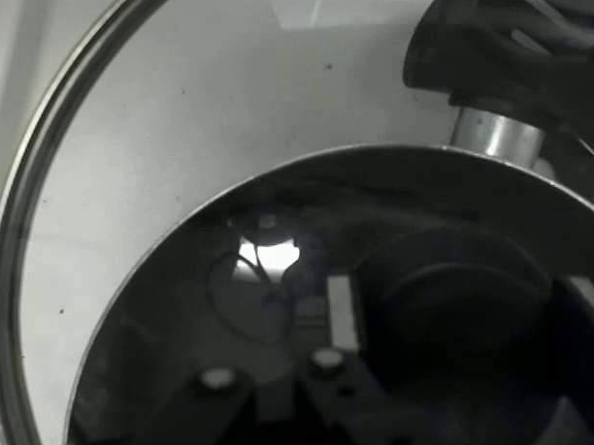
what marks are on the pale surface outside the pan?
a few small dark specks
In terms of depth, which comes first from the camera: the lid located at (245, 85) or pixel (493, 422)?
pixel (493, 422)
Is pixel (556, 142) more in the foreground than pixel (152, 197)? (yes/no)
yes
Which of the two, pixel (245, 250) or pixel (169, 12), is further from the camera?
pixel (169, 12)
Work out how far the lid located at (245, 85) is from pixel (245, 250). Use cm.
16.7 cm
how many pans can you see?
There is one pan.
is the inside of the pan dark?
yes, it's dark
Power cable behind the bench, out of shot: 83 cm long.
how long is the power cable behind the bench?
83 cm
